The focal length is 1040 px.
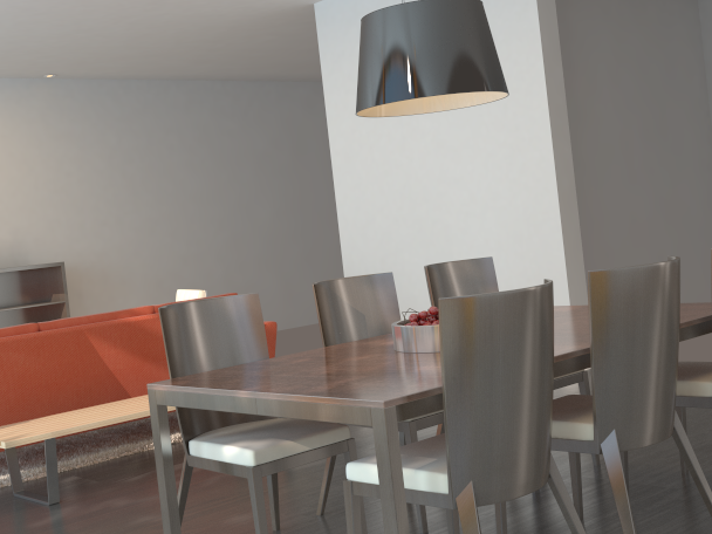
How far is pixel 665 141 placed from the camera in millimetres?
10465

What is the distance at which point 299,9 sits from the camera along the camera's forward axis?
9.12 metres

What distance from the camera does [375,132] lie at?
28.2ft

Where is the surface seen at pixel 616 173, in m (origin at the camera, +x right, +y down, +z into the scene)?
(2.39, -0.86, 9.84)

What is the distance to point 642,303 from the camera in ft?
10.9

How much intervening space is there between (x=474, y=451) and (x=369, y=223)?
5.94 m

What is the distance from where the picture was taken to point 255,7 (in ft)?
28.9

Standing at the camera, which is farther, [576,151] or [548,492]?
[576,151]

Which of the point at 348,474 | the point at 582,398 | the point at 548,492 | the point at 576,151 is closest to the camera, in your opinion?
the point at 348,474

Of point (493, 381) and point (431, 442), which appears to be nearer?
point (493, 381)

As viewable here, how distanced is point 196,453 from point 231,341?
0.52 m

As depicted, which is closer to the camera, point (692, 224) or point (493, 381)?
point (493, 381)

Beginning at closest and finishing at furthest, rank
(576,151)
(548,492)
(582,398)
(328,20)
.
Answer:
(582,398), (548,492), (328,20), (576,151)

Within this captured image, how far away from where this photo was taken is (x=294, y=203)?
13287mm

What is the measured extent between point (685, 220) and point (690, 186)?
37cm

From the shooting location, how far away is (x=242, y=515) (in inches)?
176

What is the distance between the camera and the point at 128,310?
6046 millimetres

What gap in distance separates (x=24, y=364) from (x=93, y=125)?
626cm

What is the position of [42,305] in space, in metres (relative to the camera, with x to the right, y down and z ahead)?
(-3.09, 0.38, 10.04)

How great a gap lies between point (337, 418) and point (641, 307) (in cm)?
106

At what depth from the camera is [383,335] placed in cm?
445

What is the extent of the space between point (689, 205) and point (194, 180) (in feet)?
17.9

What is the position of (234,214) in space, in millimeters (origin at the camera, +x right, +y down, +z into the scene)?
(-1482, -637, 12608)
